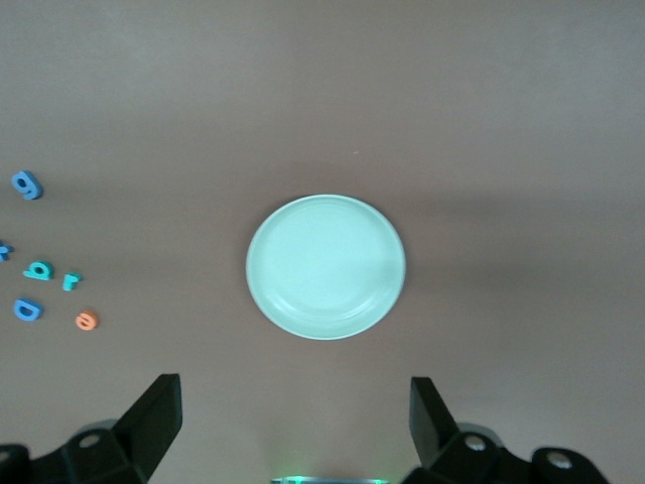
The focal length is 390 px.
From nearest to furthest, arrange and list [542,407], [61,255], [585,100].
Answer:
[585,100] < [61,255] < [542,407]

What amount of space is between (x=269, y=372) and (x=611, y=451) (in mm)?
557

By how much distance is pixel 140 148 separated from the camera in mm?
470

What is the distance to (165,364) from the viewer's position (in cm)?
57.1

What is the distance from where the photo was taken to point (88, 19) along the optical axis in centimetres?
42.5

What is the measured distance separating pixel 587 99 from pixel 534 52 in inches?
3.33

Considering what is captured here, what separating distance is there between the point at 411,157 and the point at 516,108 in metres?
0.132

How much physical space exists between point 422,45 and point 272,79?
6.77 inches

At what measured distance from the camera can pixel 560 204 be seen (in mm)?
488

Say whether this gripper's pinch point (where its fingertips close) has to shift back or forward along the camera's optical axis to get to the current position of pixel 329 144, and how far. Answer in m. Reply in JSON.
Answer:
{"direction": "forward", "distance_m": 0.303}

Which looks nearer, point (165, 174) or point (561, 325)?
point (165, 174)

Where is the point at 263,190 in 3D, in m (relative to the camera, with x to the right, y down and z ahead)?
(-0.077, -0.066, 0.486)

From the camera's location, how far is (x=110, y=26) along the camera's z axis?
0.427 meters

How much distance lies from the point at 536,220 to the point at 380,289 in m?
0.218

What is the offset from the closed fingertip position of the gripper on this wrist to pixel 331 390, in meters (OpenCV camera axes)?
(0.020, 0.161, 0.421)

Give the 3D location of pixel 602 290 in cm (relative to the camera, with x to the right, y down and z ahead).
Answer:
(37.8, 6.5, 52.6)

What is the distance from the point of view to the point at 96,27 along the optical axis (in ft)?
1.402

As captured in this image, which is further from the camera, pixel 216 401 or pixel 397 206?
pixel 216 401

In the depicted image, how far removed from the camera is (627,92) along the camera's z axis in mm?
445

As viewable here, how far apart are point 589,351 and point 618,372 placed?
2.46 inches

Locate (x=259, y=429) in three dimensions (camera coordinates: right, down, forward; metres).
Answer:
(-0.103, 0.292, 0.610)

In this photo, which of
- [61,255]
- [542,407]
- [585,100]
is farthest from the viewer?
[542,407]

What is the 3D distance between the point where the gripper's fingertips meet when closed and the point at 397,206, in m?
0.359

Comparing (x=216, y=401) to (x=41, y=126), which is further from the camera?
(x=216, y=401)

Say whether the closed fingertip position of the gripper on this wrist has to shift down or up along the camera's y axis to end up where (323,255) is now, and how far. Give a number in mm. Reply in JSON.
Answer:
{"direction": "up", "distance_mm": 44}

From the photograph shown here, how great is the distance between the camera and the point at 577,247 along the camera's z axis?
19.93 inches

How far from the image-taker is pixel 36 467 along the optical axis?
0.102m
